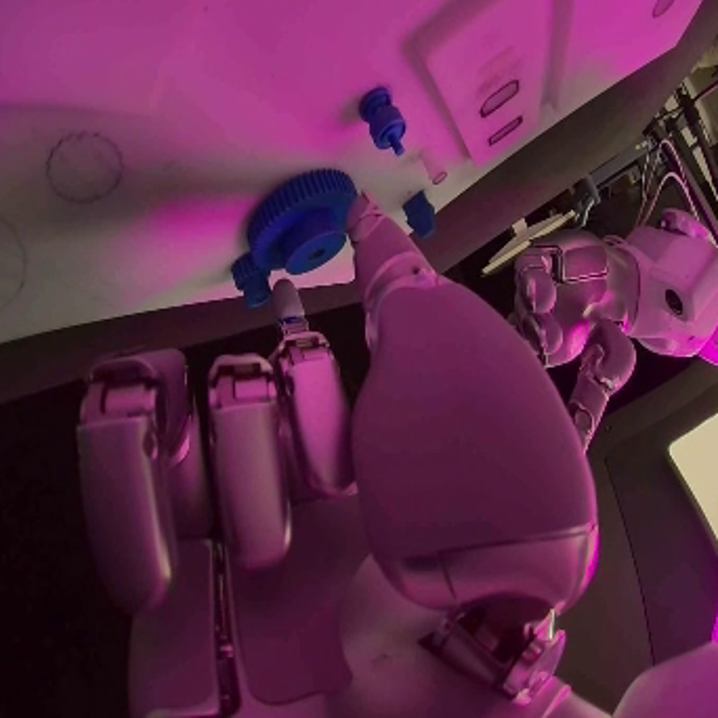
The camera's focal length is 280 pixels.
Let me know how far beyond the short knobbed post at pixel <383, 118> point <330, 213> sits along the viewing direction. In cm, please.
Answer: 3.9 centimeters
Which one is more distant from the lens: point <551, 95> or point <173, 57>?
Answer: point <551, 95>
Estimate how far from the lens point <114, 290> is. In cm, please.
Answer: 10.3 centimeters
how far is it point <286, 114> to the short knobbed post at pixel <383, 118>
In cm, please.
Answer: 3.5 centimeters
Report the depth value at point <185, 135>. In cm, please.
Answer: 6.4 centimeters
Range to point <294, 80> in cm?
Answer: 6.7 centimeters
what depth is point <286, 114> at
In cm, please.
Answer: 7.8 centimeters
